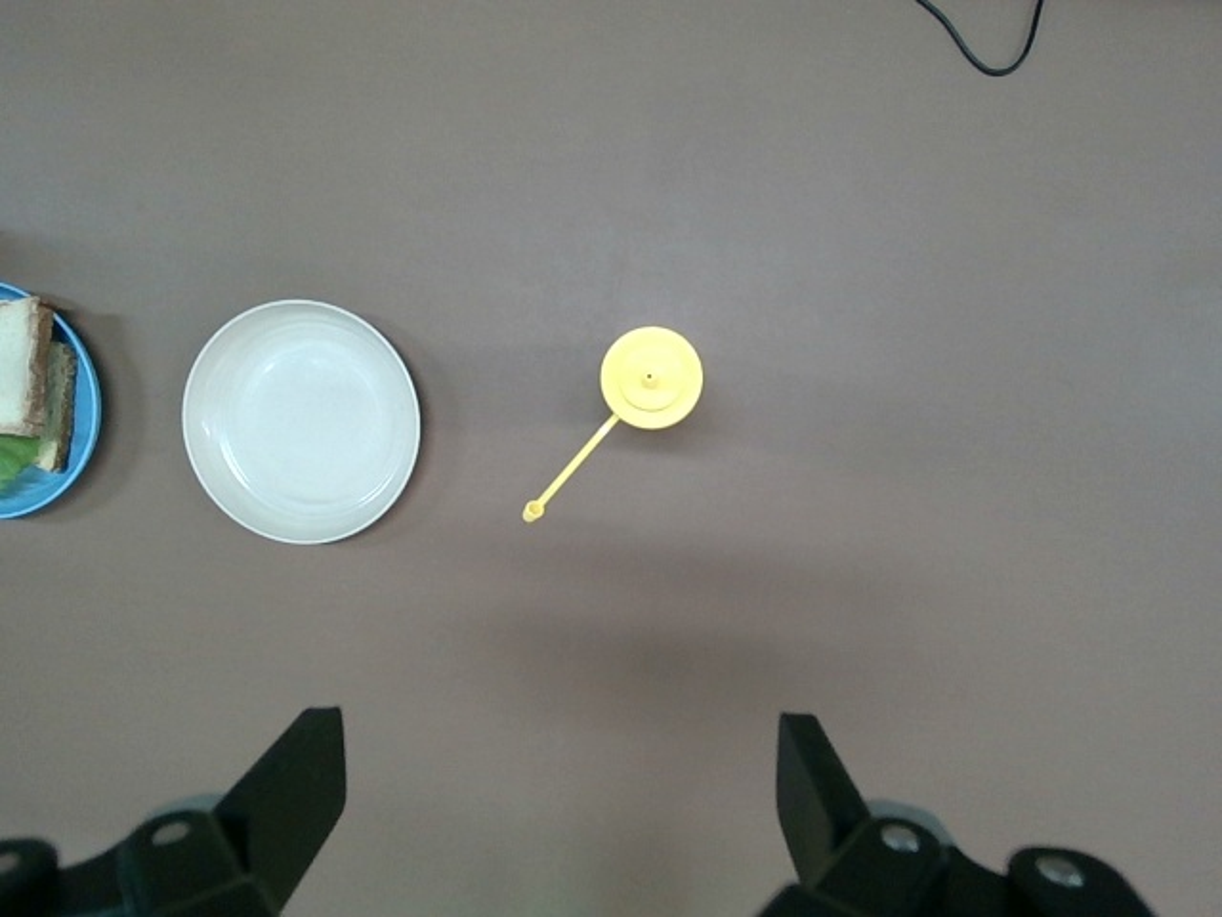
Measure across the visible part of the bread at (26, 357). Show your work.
Real span ≈ 10.7 cm
Endpoints: (26, 298), (26, 434)
Span in the image = 434 - 298 = 136 px
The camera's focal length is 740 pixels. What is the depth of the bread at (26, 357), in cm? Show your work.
Depth = focal length * real span / span in the image = 740 * 10.7 / 136 = 58.2 cm
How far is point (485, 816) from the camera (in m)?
0.648
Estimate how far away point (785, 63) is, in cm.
57.9
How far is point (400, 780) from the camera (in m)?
0.649
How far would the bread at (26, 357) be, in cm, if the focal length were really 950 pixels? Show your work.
Depth = focal length * real span / span in the image = 950 * 10.7 / 136 = 74.7 cm
